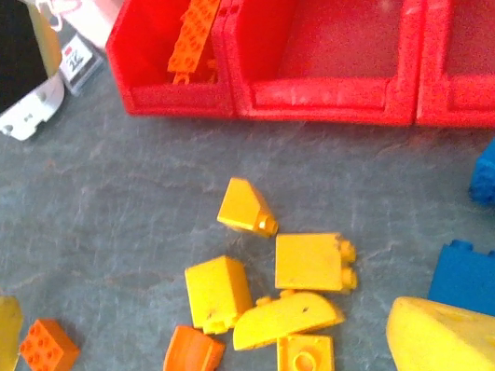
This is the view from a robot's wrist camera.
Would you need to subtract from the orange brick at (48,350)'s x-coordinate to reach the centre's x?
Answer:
no
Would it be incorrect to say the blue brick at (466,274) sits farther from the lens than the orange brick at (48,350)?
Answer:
yes
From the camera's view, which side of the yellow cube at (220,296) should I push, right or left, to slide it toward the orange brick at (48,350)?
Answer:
right
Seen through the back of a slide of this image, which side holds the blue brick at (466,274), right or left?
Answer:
left
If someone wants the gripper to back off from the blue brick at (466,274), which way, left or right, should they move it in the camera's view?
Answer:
left
